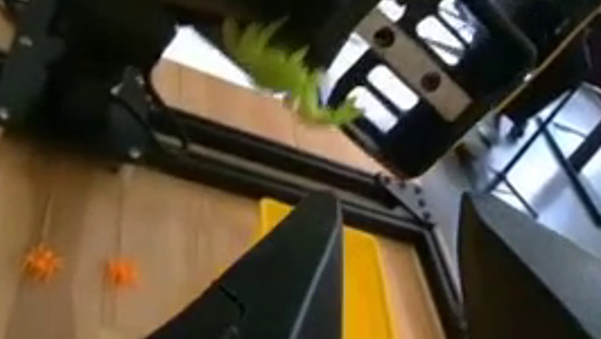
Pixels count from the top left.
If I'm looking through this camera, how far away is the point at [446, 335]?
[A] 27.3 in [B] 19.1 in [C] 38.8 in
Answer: [A] 27.3 in
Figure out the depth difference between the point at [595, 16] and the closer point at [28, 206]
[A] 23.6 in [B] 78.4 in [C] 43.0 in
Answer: [B] 78.4 in
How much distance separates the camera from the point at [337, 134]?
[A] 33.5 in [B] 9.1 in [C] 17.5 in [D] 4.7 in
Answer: [A] 33.5 in
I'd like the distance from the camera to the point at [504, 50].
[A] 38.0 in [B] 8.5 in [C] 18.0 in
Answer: [B] 8.5 in
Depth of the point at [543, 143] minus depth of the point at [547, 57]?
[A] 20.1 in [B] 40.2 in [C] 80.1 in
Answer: [B] 40.2 in
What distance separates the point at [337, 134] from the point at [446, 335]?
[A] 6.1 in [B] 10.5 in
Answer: [B] 10.5 in
